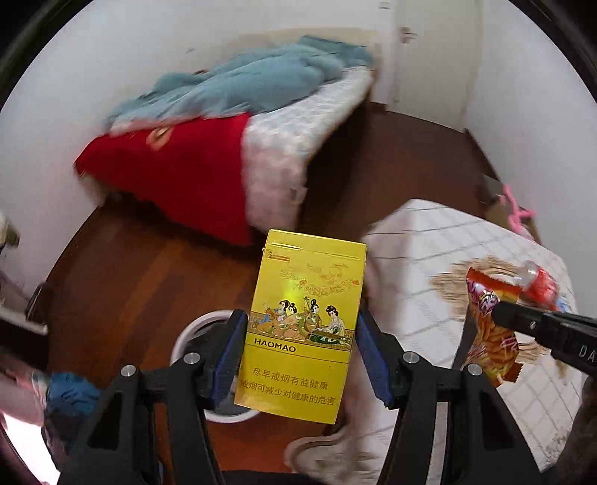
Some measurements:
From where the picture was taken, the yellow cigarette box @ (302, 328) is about 0.12m away.
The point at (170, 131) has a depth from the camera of 0.63m.
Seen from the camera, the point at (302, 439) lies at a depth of 0.33m.
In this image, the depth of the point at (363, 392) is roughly 0.28m.
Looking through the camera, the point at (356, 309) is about 0.12m away.
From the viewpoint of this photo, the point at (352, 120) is 1.73m away.
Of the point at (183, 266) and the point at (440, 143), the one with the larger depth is the point at (440, 143).
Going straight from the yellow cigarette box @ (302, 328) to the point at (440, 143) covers 2.15m.
